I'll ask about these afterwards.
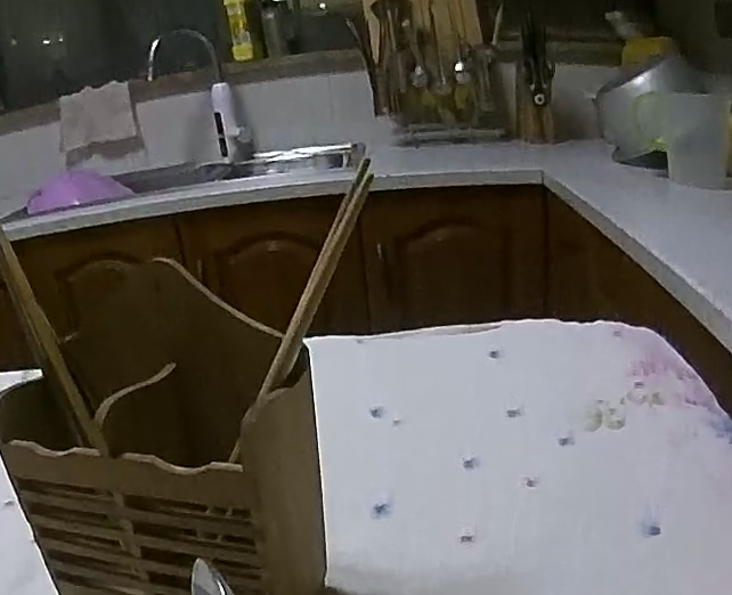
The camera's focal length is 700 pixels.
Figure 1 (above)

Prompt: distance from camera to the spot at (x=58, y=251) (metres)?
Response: 1.37

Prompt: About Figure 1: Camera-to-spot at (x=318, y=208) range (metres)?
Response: 1.35

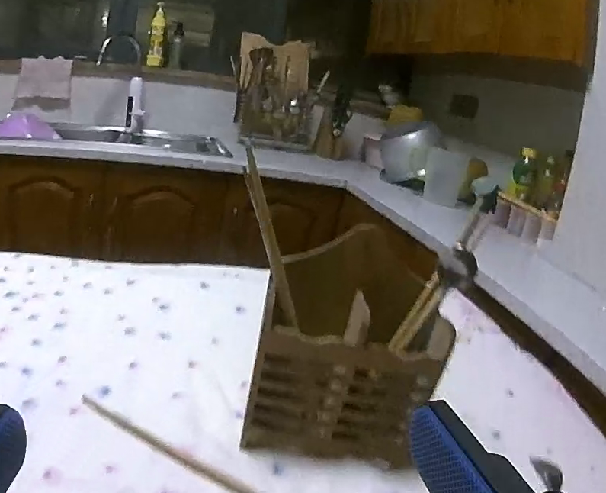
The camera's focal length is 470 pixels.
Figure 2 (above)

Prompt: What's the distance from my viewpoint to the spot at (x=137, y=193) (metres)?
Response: 1.29

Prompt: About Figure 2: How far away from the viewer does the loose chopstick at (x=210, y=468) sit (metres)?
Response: 0.33

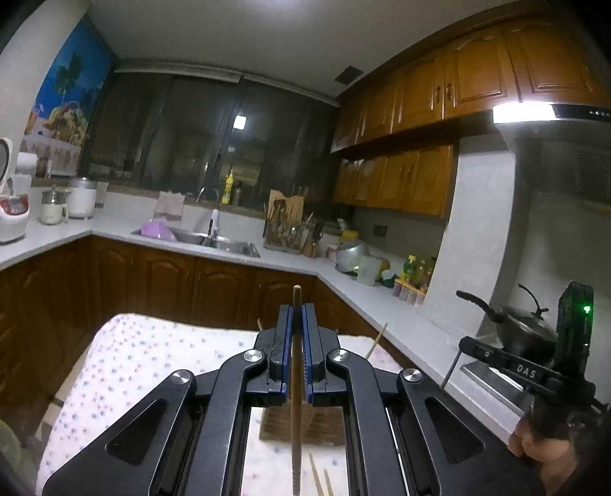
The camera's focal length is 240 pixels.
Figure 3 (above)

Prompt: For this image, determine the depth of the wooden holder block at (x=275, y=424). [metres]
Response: 0.29

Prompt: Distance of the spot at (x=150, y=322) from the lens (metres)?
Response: 0.52

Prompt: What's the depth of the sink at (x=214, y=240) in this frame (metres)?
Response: 1.59

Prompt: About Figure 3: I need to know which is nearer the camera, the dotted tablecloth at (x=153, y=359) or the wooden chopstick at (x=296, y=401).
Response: wooden chopstick

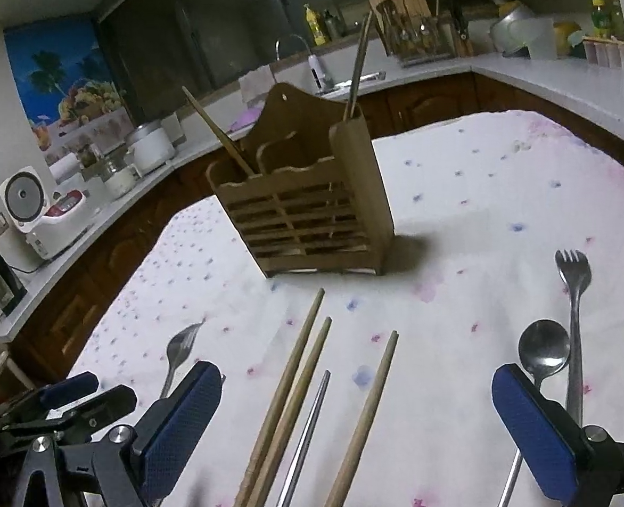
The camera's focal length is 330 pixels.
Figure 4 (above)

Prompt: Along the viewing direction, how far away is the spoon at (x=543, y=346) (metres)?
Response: 0.16

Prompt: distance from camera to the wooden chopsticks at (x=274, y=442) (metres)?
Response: 0.19

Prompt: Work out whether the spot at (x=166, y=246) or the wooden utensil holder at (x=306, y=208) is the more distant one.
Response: spot at (x=166, y=246)

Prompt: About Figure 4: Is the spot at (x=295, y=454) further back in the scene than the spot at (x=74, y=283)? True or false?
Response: False

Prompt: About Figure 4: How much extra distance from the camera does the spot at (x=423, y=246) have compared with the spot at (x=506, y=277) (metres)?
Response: 0.08

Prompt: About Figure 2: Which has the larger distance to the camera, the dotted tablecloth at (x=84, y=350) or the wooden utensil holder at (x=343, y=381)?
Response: dotted tablecloth

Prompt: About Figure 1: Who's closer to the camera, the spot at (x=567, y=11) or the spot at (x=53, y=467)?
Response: spot at (x=53, y=467)

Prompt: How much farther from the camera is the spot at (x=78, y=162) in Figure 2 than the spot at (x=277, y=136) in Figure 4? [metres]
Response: 0.88

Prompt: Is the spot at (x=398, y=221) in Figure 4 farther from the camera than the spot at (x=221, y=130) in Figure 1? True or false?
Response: False

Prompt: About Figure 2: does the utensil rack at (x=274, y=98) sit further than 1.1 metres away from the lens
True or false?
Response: True

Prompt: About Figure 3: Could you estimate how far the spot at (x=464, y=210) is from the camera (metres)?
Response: 0.82

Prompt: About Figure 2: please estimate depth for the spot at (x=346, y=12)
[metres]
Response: 1.97

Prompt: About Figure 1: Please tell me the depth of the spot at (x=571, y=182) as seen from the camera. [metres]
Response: 1.16

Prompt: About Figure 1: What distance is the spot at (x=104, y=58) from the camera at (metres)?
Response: 1.93

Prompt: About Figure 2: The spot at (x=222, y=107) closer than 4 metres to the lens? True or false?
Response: True

